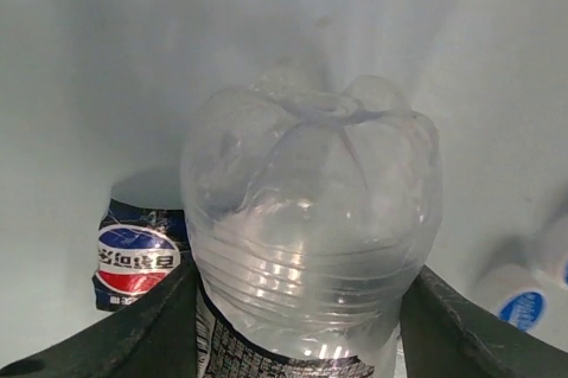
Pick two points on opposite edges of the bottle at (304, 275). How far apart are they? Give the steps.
Actual size ≈ 5.5 cm
Edges: (201, 282), (419, 269)
Apparent size = √((419 - 201)² + (282 - 269)²) = 218 px
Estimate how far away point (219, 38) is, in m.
0.133
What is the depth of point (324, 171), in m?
0.115
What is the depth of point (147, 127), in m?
0.138
